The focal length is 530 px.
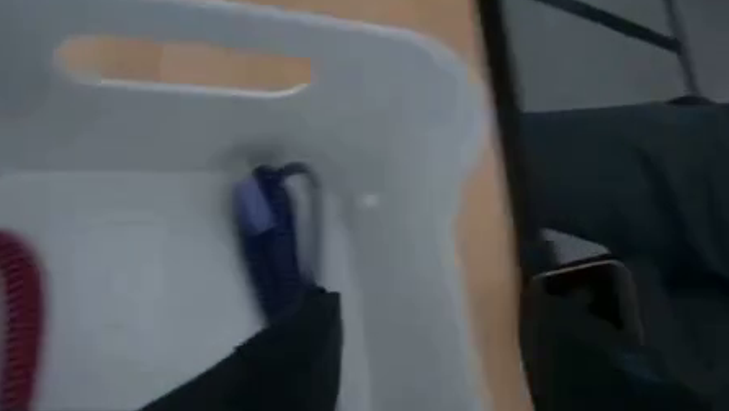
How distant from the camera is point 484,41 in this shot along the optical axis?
323mm

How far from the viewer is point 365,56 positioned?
0.563 ft

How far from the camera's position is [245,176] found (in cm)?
21.2

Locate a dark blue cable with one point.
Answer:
(277,238)

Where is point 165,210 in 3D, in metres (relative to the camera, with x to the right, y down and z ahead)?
(-0.072, 0.002, 0.196)

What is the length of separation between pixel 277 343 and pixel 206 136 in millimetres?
127

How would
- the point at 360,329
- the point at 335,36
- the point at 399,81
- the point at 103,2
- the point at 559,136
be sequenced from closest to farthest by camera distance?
the point at 103,2
the point at 335,36
the point at 399,81
the point at 360,329
the point at 559,136

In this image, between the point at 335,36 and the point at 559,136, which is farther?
the point at 559,136

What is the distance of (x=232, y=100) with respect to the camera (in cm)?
17.7

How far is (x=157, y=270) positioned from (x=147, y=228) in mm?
16

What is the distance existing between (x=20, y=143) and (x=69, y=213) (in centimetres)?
2.6

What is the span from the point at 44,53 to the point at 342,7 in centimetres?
16.5

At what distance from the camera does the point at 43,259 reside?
0.172 m

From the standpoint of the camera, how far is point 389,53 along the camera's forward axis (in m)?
0.172

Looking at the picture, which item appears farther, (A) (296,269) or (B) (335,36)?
(A) (296,269)

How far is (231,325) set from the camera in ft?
0.628

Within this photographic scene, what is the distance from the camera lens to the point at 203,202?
0.666 ft

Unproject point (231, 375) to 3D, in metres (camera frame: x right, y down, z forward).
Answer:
(-0.017, 0.022, 0.068)
